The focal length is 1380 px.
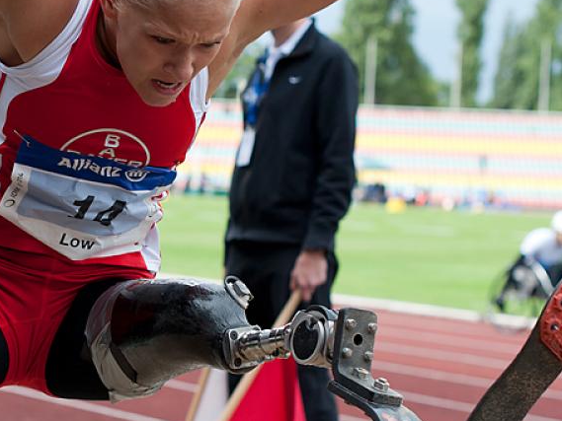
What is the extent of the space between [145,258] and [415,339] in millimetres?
8195

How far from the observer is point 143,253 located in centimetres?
327

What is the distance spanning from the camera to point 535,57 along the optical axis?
222 ft

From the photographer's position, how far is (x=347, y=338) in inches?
105

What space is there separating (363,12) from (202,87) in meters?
60.5

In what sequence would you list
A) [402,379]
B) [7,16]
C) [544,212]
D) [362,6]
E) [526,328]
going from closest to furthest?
[7,16]
[402,379]
[526,328]
[544,212]
[362,6]

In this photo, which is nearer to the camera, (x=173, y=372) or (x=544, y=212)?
(x=173, y=372)

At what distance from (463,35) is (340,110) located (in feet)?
207

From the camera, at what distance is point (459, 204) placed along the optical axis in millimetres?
43801

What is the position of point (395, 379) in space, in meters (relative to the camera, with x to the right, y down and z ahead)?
(0.76, 1.13, 9.32)

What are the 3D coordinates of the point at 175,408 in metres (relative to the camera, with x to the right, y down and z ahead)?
(-0.61, 1.15, 8.00)

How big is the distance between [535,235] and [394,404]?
9.91 meters

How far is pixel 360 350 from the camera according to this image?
8.88 feet

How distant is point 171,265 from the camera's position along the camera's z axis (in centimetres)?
1678

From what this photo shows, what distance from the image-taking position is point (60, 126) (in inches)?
111

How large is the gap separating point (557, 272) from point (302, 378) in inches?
298

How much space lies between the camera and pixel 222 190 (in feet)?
135

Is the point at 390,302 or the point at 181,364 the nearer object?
the point at 181,364

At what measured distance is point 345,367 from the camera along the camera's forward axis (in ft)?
8.81

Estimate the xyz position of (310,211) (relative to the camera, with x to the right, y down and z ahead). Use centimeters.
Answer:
(11, 0, 525)

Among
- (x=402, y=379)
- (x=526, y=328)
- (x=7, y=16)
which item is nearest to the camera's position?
(x=7, y=16)

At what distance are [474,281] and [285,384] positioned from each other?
1201 cm
